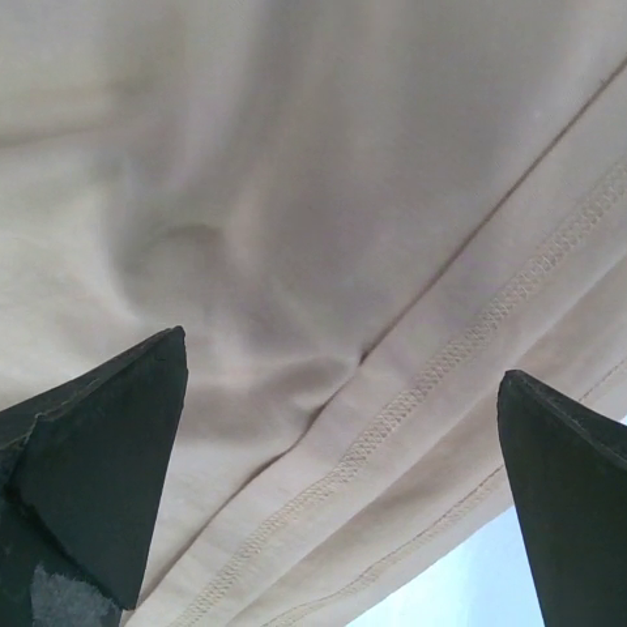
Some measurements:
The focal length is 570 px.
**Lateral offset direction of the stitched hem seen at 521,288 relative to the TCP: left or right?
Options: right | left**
right

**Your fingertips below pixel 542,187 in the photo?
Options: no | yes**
yes

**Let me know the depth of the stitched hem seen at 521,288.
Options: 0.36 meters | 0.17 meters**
0.17 meters

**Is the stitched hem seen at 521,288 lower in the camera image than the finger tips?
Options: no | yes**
no

